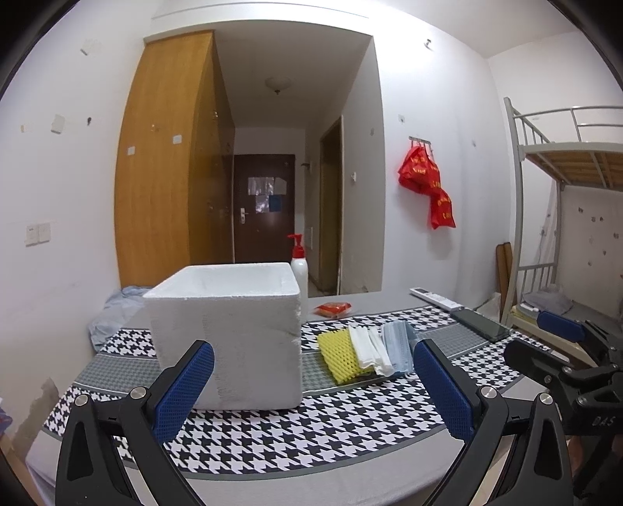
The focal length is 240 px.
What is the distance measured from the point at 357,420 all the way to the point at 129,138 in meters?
1.90

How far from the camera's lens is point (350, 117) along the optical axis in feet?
6.19

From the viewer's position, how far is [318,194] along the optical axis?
3.06 meters

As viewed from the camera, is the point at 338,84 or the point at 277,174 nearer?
the point at 338,84

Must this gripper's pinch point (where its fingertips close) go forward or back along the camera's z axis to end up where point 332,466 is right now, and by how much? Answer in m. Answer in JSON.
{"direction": "forward", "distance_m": 0.055}

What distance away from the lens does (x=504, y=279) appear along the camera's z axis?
1830 mm

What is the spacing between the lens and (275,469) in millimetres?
179

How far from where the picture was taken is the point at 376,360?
1.066 ft

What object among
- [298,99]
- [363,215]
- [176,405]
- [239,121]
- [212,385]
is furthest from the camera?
[239,121]

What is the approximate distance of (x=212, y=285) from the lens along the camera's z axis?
0.37 m

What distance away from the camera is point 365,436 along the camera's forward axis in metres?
0.22

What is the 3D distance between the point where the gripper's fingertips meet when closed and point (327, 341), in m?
0.28

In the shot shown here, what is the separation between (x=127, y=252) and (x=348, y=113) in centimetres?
219.0

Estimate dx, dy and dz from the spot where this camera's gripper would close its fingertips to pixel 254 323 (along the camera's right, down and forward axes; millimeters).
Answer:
(-61, 20, 108)

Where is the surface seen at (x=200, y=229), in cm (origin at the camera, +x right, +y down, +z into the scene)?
(-86.6, -31.8, 168.2)

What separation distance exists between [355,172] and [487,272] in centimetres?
156.8

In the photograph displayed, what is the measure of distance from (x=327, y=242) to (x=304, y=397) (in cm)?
279.8

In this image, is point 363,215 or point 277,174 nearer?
point 363,215

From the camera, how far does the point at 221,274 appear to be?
0.37 m

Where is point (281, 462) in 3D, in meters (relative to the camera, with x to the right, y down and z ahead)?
(-0.033, 0.200, 0.190)

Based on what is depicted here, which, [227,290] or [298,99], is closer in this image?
[227,290]

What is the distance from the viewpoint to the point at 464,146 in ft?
5.05

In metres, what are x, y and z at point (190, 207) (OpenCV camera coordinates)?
(-0.796, -0.412, 1.372)

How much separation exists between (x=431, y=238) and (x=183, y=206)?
5.654 feet

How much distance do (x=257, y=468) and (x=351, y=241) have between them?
200.5 centimetres

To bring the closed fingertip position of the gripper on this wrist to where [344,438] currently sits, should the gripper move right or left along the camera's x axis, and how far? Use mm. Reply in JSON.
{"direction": "right", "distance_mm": 36}

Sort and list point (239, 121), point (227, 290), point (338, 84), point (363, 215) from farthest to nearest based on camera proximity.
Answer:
point (239, 121) → point (338, 84) → point (363, 215) → point (227, 290)
